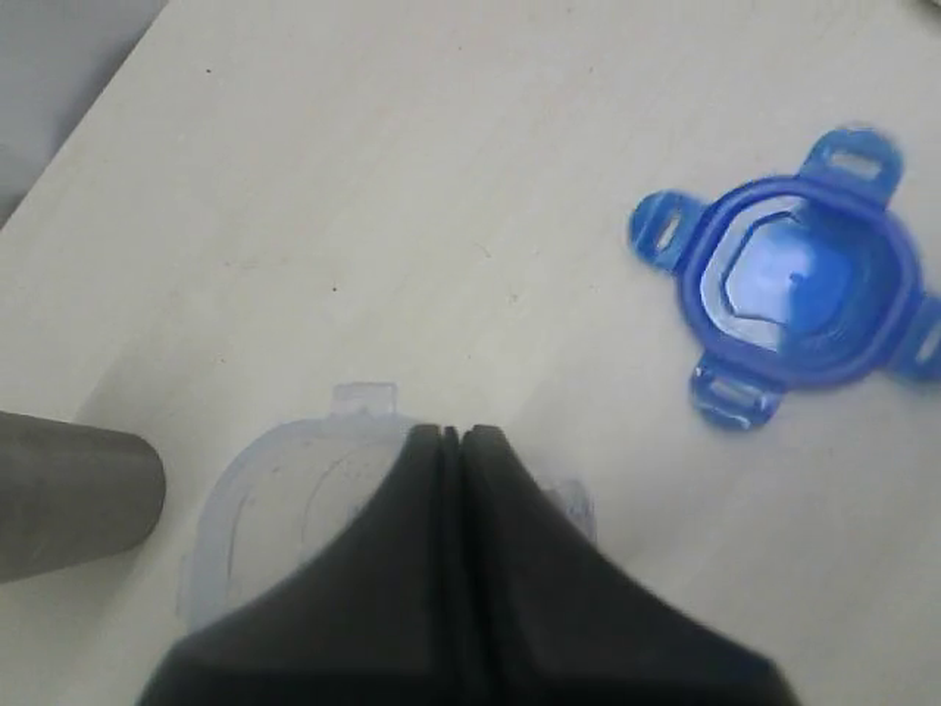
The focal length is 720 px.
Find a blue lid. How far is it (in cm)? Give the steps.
Position in the image: (799, 272)
Opposite edges: (760, 179), (816, 387)
Size in pixels = √((816 - 760)² + (387 - 179)²) = 215 px
True size ≈ 9.2 cm
Distance from the camera = focal length × true size / size in pixels = 720 × 9.2 / 215 = 30.8 cm
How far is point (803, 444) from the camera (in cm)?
29.1
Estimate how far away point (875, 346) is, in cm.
28.8
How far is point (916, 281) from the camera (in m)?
0.287
